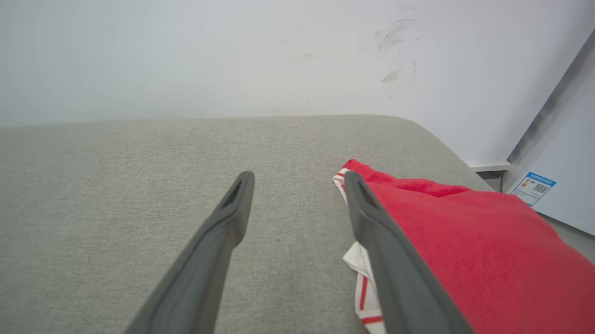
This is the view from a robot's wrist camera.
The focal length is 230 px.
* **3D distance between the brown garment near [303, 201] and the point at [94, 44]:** Not visible
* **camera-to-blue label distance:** 29.5 inches
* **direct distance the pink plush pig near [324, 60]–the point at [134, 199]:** No pink plush pig in this image
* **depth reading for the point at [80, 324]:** 5.6 inches
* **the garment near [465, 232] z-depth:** 7.0 inches
